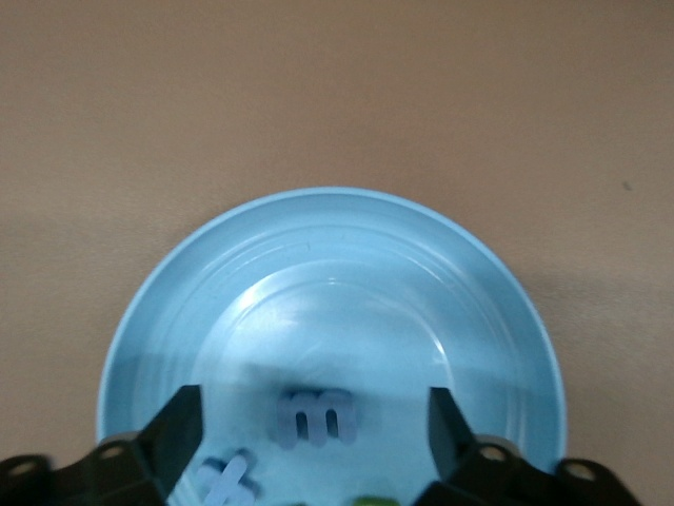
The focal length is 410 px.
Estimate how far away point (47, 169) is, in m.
0.206
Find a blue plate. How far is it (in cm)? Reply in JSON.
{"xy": [354, 290], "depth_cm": 19.7}
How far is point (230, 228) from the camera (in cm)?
18.1
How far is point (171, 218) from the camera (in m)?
0.204
